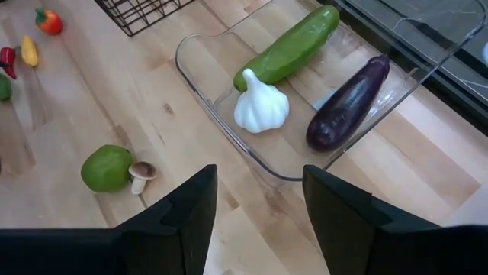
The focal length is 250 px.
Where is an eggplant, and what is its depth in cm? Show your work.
Position in the image: (347, 102)
Edges: (337, 91), (365, 116)
Apparent span = √((365 - 337)² + (116 - 91)²) = 38 px
Actual span ≈ 4.1 cm
Distance from the camera = focal length × actual span / apparent span = 250 × 4.1 / 38 = 27.0 cm
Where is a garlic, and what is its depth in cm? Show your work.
Position in the image: (260, 108)
Edges: (238, 98), (289, 110)
Apparent span = √((289 - 238)² + (110 - 98)²) = 52 px
Actual span ≈ 5.7 cm
Distance from the camera = focal length × actual span / apparent span = 250 × 5.7 / 52 = 27.4 cm
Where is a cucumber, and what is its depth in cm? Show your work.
Position in the image: (290, 46)
Edges: (241, 91), (339, 14)
Apparent span = √((339 - 241)² + (91 - 14)²) = 125 px
Actual span ≈ 15.6 cm
Distance from the camera = focal length × actual span / apparent span = 250 × 15.6 / 125 = 31.2 cm
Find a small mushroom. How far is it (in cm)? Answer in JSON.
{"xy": [140, 173], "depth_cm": 26.8}
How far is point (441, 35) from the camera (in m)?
0.31
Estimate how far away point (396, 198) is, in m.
0.26
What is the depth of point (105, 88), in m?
0.34
